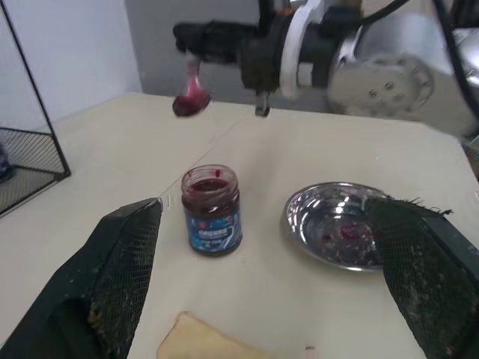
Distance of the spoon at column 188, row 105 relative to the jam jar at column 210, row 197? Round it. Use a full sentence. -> The distance separating the jam jar at column 210, row 197 and the spoon at column 188, row 105 is roughly 8 cm.
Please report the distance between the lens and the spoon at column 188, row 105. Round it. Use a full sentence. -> The spoon at column 188, row 105 sits 22 cm from the camera.
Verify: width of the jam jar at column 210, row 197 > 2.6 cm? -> Yes.
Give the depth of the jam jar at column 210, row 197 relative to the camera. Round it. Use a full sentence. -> Along the camera's viewing axis, the jam jar at column 210, row 197 is 25 cm out.
